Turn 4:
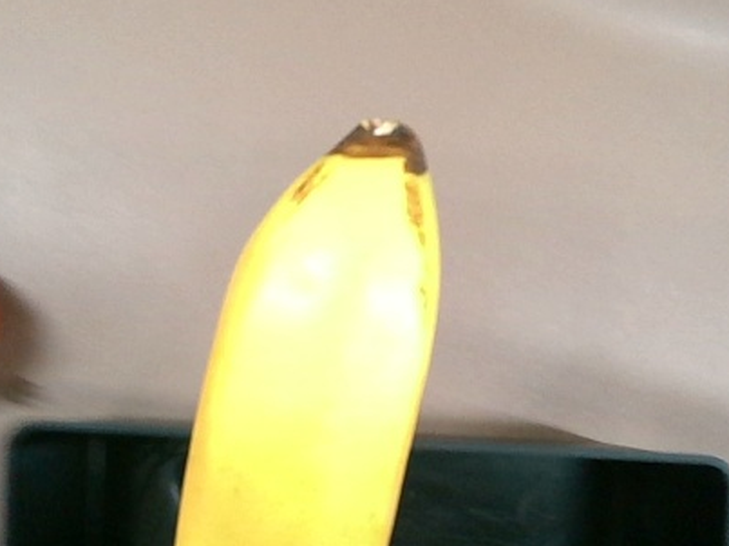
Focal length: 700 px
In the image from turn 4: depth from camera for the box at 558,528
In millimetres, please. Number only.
390

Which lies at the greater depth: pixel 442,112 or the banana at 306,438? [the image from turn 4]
pixel 442,112

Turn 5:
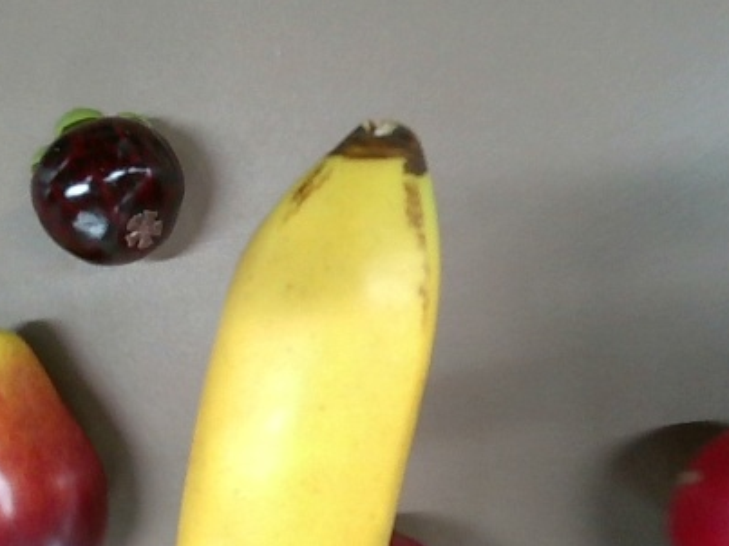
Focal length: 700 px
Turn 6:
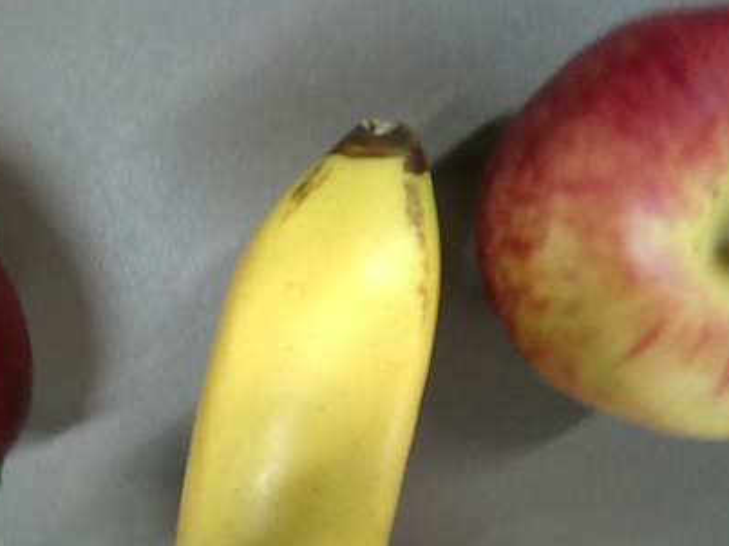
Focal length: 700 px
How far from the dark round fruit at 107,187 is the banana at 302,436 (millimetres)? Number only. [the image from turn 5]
198

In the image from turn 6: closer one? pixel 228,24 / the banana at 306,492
banana at 306,492

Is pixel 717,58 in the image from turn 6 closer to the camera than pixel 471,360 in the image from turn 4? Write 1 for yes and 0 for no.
1

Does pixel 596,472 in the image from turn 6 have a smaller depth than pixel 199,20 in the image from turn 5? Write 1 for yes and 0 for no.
1

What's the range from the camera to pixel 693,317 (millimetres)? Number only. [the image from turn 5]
306

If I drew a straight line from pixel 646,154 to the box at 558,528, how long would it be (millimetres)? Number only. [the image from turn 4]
220

